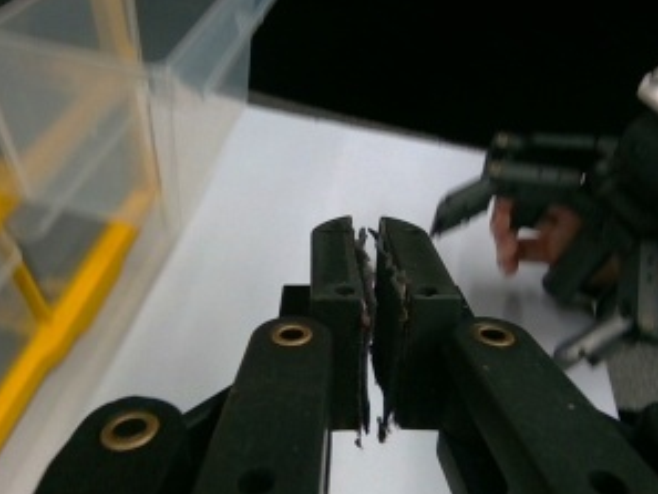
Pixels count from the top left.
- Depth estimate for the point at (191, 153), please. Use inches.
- ~7.9 in
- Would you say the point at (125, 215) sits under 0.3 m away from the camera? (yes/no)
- yes
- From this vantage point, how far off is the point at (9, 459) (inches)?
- ~9.8 in
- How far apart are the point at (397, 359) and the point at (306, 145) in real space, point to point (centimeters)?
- ~39.6 cm
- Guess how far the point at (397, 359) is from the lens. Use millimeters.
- ~82 mm
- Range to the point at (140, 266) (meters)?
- ~0.341 m
